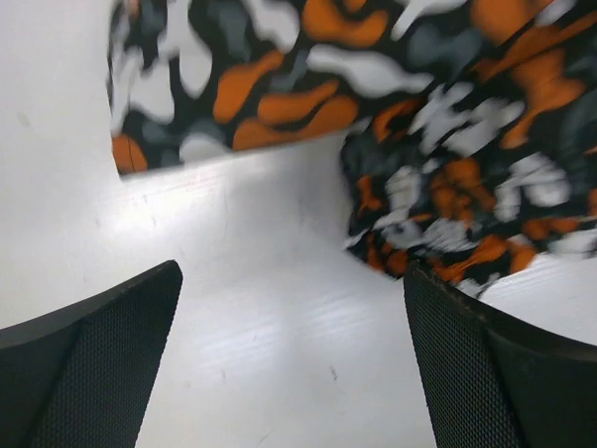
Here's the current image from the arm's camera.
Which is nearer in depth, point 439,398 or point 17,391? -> point 17,391
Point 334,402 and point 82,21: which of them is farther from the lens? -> point 334,402
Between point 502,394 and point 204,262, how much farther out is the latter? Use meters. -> 0.222
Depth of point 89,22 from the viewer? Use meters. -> 0.267
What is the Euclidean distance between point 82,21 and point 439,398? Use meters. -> 0.312
